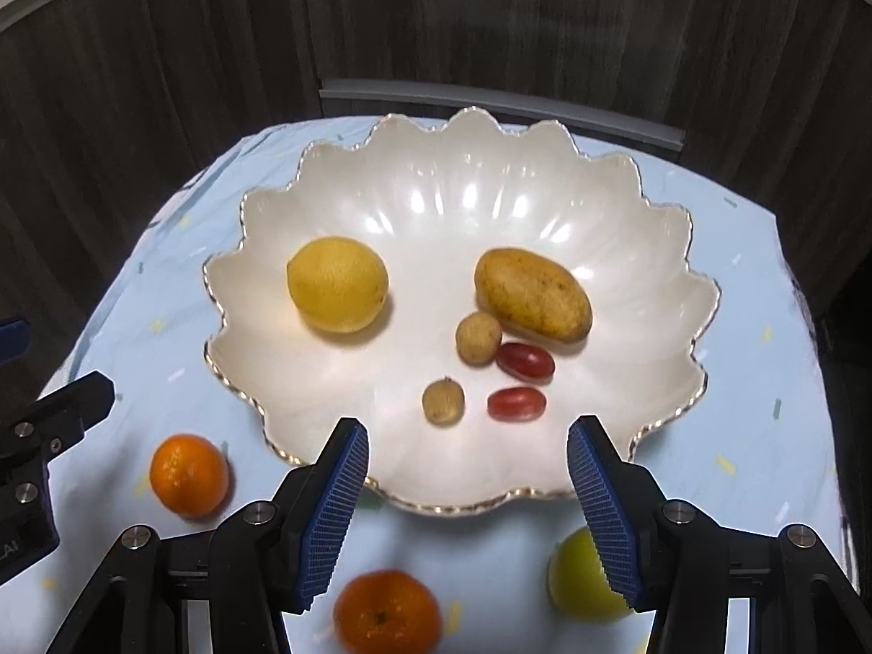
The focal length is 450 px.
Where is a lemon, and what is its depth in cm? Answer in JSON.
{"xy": [336, 283], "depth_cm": 23.1}
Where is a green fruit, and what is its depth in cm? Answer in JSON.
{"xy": [581, 579], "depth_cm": 15.5}
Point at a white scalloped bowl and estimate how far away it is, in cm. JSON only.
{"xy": [461, 217], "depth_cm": 32.4}
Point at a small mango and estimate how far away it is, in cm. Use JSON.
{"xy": [531, 294], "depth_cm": 24.6}
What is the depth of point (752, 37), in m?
0.410
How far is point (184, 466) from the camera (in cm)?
18.1
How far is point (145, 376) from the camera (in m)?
0.240
